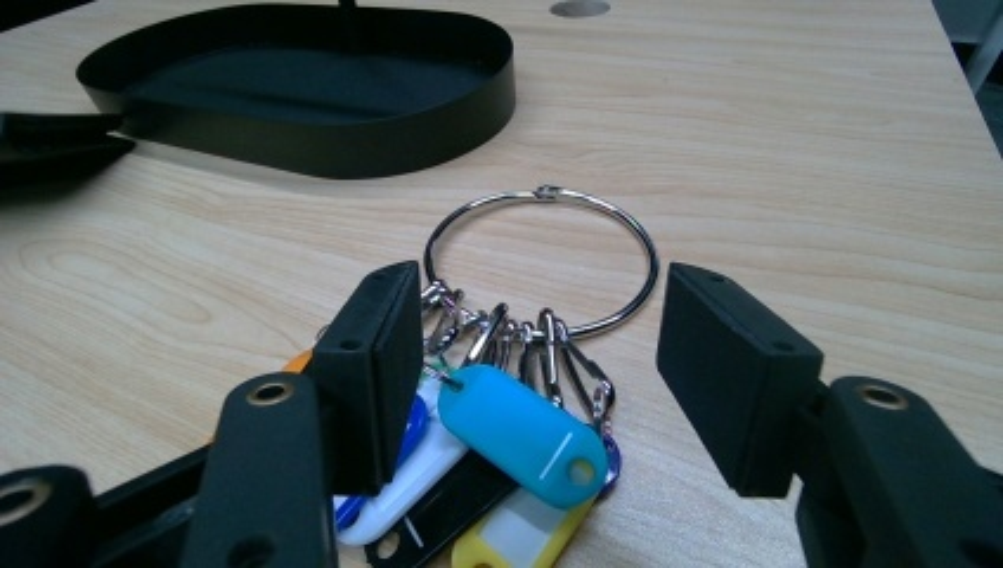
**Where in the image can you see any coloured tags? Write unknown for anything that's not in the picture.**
(514, 431)

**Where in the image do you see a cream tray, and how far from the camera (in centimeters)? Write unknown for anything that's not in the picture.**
unknown

